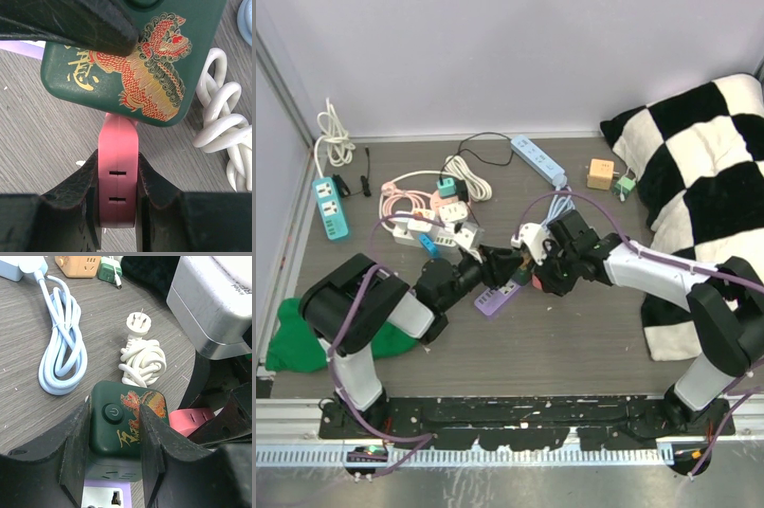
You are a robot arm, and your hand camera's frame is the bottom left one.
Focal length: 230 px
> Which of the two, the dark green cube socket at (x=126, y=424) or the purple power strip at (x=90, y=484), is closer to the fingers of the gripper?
The dark green cube socket.
